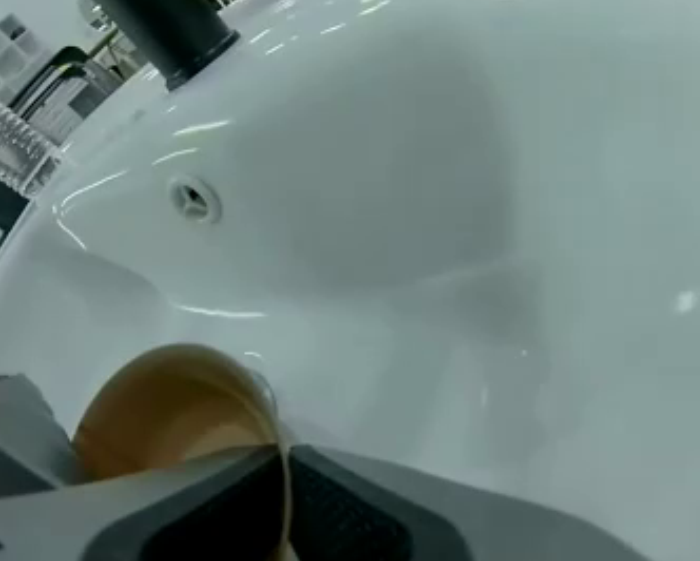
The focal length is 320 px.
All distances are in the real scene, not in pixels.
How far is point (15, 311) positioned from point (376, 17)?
32.1 centimetres

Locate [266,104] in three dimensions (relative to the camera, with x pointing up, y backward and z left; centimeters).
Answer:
(6.4, -10.3, 2.8)

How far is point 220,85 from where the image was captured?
0.113m

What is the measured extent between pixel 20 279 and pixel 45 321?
0.050 m

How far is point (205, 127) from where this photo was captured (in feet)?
0.374

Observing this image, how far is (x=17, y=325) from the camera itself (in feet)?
0.568

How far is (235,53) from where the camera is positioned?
11.7 cm

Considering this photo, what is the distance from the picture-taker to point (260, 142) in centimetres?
11.1

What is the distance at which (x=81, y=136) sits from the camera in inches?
8.39

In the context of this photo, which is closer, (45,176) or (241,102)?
(241,102)

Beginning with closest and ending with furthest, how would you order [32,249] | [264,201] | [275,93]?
[275,93] < [264,201] < [32,249]

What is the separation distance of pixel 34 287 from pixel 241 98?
0.809ft

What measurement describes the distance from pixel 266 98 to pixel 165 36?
6.9 centimetres

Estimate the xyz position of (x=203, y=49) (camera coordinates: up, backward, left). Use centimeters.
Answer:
(10.9, -11.8, 6.3)

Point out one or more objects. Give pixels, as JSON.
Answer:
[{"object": "brown bowl", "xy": [165, 405]}]

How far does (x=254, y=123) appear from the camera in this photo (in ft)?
0.351

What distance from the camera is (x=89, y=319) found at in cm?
20.1

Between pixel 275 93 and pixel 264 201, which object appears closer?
pixel 275 93
